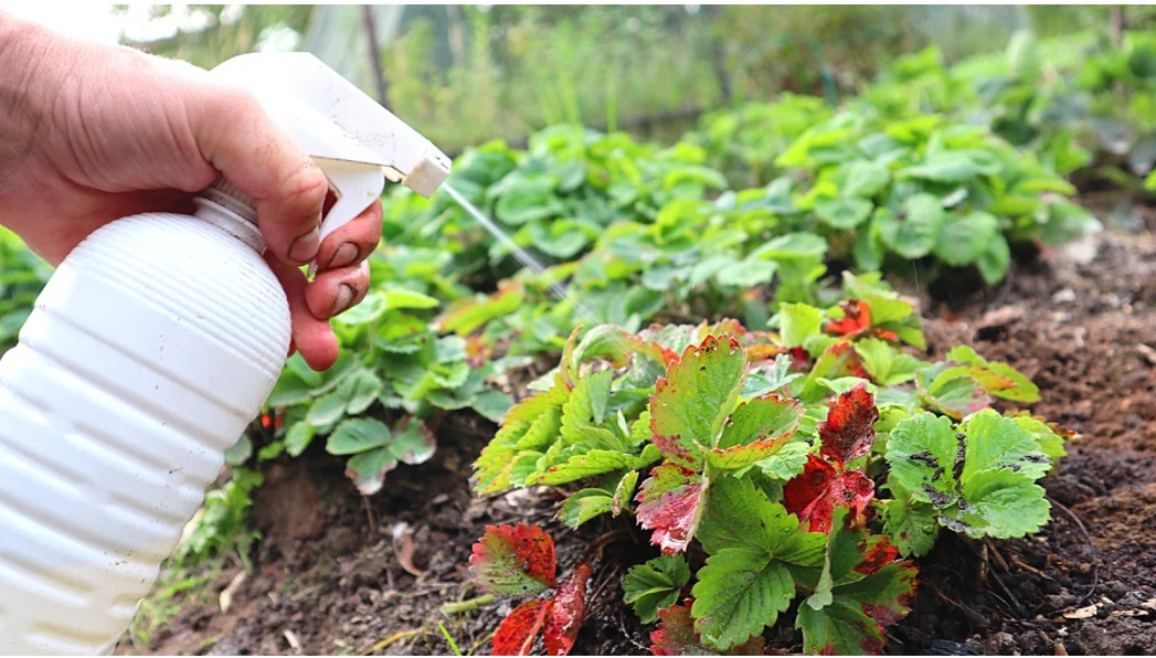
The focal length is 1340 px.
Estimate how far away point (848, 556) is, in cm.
70.7
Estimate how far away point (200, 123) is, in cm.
71.8
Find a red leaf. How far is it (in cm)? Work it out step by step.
Position in the image: (687, 637)
Endpoints: (653, 630), (762, 651)
Apparent span = sqrt((762 - 653)**2 + (651 - 630)**2) = 111 px
True span ~ 5.9 cm
Depth = focal length * true span / apparent span = 1340 * 5.9 / 111 = 71.2 cm
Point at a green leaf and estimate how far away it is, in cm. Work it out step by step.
Position in the image: (755, 524)
Endpoints: (707, 503), (822, 553)
Apparent span = sqrt((822 - 707)**2 + (553 - 503)**2) = 125 px
True span ~ 6.7 cm
Depth = focal length * true span / apparent span = 1340 * 6.7 / 125 = 71.8 cm
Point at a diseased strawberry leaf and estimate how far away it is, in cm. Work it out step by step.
Position in the image: (965, 477)
Endpoints: (889, 474), (1046, 473)
Apparent span = sqrt((1046 - 889)**2 + (474 - 473)**2) = 157 px
True span ~ 8.4 cm
Depth = focal length * true span / apparent span = 1340 * 8.4 / 157 = 71.7 cm
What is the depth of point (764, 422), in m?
0.720
